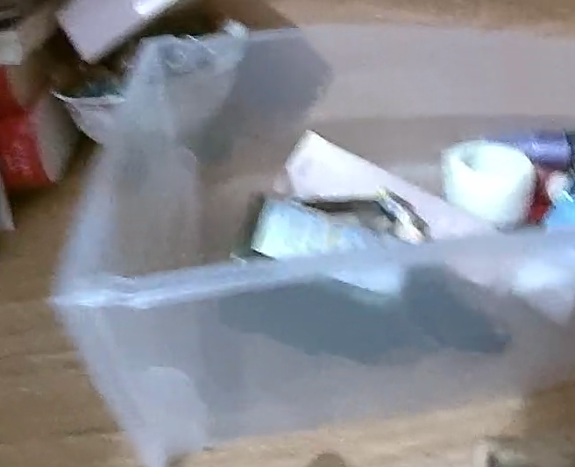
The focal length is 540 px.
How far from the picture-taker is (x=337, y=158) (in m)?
0.252

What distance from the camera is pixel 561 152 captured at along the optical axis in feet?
0.814

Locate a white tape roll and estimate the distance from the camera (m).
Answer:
(486, 175), 0.218 m

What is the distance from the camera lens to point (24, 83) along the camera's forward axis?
0.244 m

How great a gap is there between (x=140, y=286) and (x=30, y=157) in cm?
19.0

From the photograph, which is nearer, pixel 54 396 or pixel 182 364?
pixel 182 364

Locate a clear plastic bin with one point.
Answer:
(329, 355)

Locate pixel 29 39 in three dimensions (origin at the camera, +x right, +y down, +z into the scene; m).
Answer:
(-0.130, -0.099, 0.233)

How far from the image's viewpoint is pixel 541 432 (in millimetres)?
154

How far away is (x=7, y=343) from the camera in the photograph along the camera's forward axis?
204mm

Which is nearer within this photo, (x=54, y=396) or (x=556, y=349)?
(x=556, y=349)

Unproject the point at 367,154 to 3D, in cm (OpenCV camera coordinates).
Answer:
(4.0, -4.2, 27.8)

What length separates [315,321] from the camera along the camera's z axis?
123 millimetres

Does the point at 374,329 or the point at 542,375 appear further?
the point at 542,375

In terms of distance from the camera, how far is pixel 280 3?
0.331 metres

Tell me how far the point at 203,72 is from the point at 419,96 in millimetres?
105

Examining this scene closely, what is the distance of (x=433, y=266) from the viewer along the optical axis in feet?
0.377

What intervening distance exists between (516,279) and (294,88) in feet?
0.524

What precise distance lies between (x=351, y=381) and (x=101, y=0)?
0.224m
